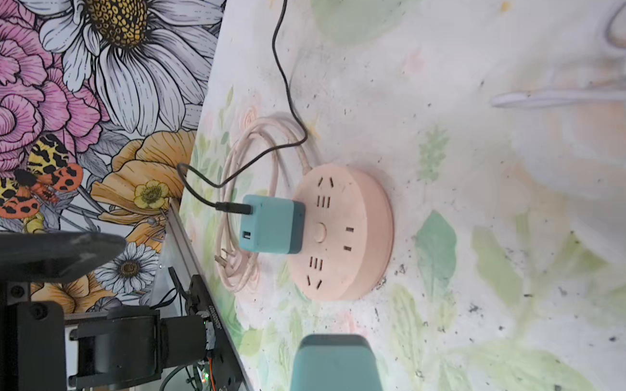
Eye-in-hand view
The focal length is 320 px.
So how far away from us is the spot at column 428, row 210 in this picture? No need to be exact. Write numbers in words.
two hundred eleven millimetres

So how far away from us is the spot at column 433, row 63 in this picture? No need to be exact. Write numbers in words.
two hundred twenty-five millimetres

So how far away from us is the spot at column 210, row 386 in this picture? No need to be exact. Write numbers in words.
four hundred eighteen millimetres

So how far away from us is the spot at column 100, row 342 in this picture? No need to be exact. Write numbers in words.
three hundred fifty-seven millimetres

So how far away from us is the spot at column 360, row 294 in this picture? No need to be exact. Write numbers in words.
two hundred thirty-four millimetres

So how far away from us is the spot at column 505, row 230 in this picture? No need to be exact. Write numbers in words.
one hundred seventy-one millimetres

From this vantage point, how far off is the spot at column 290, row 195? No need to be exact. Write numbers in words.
three hundred forty-four millimetres

